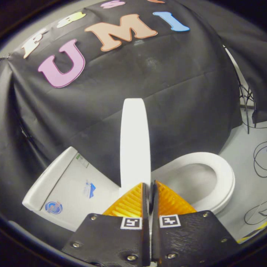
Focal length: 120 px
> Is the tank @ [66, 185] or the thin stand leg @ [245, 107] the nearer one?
The tank.
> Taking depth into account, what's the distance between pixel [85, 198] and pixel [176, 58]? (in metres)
~0.873m.
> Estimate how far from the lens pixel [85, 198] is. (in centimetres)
~31.5cm.
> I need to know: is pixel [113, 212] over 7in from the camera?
No.
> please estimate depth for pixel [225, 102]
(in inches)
~25.1in.
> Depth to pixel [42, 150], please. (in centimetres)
~63.9cm.
